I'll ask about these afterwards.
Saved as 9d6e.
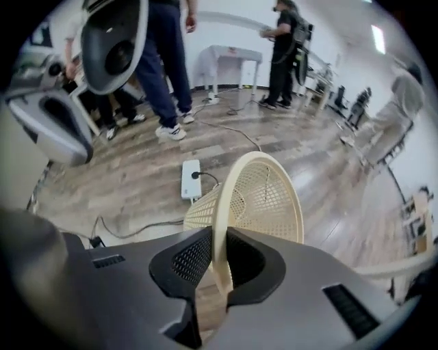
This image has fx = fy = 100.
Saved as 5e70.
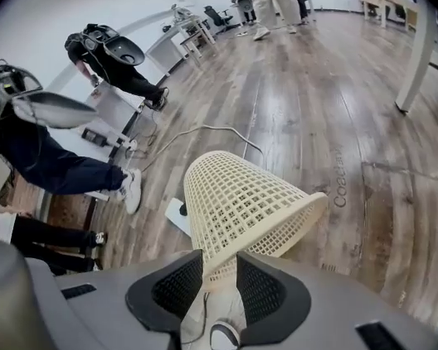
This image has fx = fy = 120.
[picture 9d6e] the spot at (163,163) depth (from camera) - 59.0 centimeters
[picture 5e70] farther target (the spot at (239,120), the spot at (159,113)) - the spot at (159,113)
